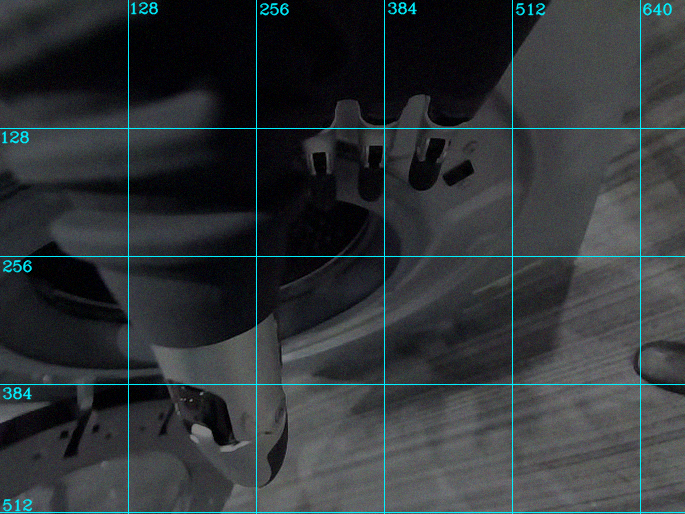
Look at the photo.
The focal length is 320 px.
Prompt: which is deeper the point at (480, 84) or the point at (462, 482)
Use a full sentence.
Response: Of the two, the point at (480, 84) and the point at (462, 482), the farther is the point at (462, 482).

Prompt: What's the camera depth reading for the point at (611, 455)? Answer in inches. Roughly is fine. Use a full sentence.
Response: The estimated depth of the point at (611, 455) from the camera is 17 inches.

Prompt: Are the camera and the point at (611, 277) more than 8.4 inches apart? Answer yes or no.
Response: yes

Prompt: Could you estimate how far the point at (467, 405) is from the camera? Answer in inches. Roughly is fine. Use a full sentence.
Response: The distance from the camera to the point at (467, 405) is 21 inches.

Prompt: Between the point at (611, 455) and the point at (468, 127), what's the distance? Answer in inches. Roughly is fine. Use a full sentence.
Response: The segment joining the point at (611, 455) and the point at (468, 127) has a length of 21 inches.

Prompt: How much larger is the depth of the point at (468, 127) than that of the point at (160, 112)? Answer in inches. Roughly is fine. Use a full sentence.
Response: Along the depth axis, the point at (468, 127) lies beyond the point at (160, 112) by 5 inches.

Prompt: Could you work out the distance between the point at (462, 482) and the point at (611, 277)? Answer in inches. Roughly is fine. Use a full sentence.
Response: Measured point to point, the point at (462, 482) and the point at (611, 277) are 16 inches apart.

